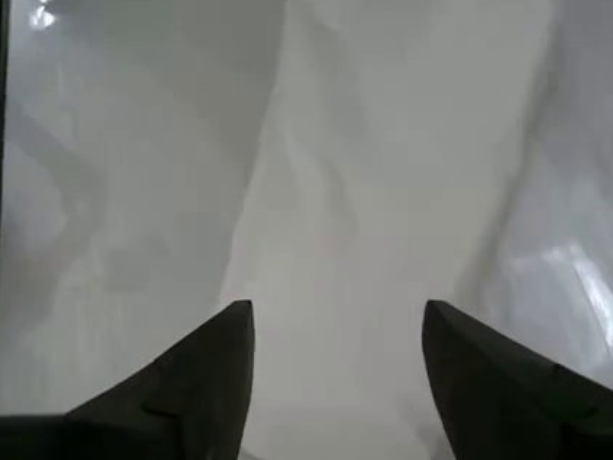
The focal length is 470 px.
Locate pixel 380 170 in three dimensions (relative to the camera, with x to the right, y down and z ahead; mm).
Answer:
(37, -30, 245)

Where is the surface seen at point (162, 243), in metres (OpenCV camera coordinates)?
(-0.084, 0.008, 0.277)

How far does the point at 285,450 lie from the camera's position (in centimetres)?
21.4

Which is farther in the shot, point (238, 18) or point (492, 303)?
point (238, 18)

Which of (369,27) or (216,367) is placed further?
(369,27)

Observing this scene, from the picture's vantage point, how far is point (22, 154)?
349 millimetres

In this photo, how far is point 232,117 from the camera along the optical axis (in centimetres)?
29.1

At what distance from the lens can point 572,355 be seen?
189 millimetres

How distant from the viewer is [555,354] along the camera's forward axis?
0.629 feet

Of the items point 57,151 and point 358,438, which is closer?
point 358,438

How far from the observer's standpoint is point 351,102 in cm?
26.5

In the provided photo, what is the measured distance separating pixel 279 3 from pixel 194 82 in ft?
0.243

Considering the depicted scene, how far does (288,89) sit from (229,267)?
111 millimetres

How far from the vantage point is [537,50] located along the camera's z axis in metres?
0.237

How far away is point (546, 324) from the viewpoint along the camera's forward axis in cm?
19.6

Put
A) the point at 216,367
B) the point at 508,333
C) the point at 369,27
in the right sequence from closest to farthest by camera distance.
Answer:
the point at 216,367
the point at 508,333
the point at 369,27

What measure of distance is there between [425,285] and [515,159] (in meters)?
0.072

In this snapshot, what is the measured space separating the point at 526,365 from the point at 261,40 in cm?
27.6

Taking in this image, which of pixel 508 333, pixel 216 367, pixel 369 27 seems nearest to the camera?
pixel 216 367

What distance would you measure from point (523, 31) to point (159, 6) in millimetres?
249

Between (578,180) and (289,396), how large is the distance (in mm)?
162

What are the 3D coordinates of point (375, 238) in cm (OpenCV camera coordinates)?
(3.4, 0.4, 23.4)

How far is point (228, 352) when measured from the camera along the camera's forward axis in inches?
3.05
